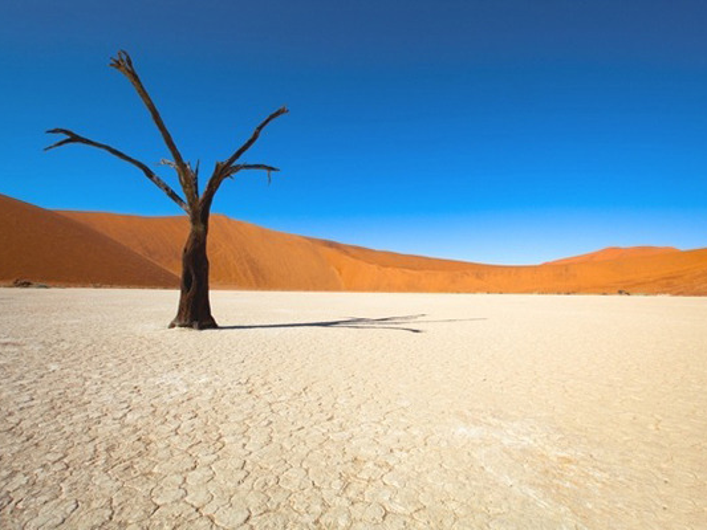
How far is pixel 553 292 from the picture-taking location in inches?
1470

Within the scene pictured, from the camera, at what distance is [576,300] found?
967 inches

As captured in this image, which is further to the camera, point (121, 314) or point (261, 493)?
point (121, 314)

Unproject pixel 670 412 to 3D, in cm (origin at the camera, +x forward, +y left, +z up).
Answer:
(368, -327, -153)

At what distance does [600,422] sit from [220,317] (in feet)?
35.8

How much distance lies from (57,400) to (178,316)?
17.5ft

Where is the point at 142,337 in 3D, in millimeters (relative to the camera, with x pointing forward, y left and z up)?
(7542, 4344, -1499)

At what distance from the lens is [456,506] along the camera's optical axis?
2.13m

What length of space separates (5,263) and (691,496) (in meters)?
36.7

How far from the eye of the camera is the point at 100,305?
14.1m

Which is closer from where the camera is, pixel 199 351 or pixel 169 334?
pixel 199 351

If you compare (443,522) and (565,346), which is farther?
(565,346)

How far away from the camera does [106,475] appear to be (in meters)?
2.42

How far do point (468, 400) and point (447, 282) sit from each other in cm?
4799

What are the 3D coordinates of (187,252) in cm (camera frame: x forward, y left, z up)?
(885, 401, 30)

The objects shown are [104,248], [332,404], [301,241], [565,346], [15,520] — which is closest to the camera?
[15,520]

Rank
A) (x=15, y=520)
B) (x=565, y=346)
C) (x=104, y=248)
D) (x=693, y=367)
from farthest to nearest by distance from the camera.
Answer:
(x=104, y=248) → (x=565, y=346) → (x=693, y=367) → (x=15, y=520)

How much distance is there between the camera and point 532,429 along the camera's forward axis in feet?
10.6

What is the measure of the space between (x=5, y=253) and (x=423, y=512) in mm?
36665

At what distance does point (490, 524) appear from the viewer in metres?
1.98

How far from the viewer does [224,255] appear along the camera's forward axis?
48.3 metres

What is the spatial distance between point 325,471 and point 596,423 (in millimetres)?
2638

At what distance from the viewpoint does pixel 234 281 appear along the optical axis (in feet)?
143
